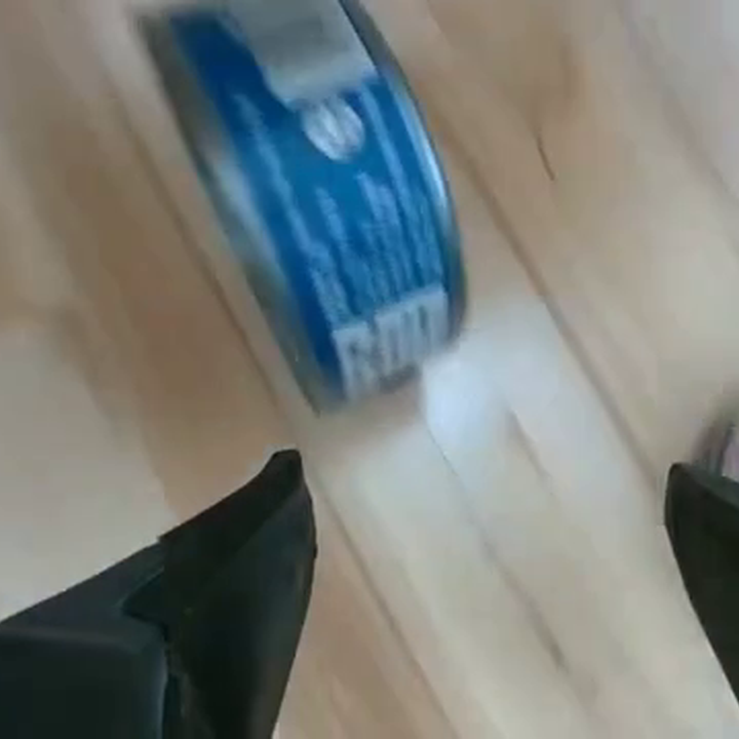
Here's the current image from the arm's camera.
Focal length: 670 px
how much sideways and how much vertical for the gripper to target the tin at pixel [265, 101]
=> left by 3.9 cm, then up by 5.9 cm
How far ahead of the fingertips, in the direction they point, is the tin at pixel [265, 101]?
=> 2.3 cm
